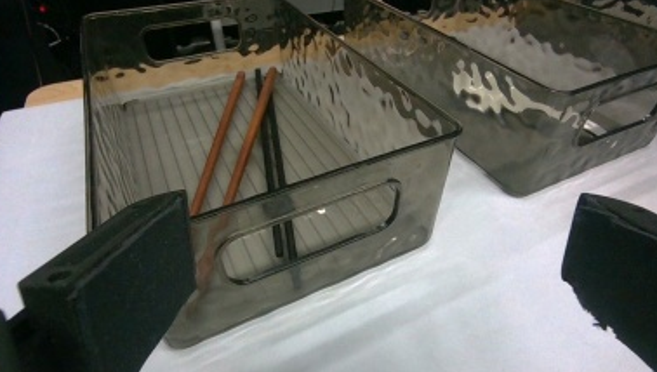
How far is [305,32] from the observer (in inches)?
11.89

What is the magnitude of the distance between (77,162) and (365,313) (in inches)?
9.45

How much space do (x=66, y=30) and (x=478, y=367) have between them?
1860mm

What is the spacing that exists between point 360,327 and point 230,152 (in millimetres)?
165

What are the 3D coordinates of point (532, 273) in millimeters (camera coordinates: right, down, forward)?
(112, 48, 201)

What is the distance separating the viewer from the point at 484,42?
41.7 centimetres

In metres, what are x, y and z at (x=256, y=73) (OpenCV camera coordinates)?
(-0.070, -0.109, 0.370)

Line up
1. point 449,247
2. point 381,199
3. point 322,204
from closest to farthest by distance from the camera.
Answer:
point 322,204
point 449,247
point 381,199

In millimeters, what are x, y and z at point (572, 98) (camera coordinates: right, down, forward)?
(132, -47, 198)

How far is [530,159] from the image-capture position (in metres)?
0.23

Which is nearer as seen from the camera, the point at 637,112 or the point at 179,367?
the point at 179,367

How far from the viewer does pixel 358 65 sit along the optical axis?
0.791 ft

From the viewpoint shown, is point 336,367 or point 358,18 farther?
point 358,18

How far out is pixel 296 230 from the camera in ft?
0.74

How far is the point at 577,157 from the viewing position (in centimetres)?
24.4

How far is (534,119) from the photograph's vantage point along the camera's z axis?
0.696ft

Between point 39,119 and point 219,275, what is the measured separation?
0.28 m

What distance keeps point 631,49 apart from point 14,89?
141.9 centimetres

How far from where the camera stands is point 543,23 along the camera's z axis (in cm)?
34.6

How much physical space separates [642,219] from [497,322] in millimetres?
132

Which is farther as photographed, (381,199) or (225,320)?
(381,199)

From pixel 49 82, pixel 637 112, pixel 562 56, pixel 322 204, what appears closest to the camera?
pixel 322 204

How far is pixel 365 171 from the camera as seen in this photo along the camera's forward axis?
0.507ft
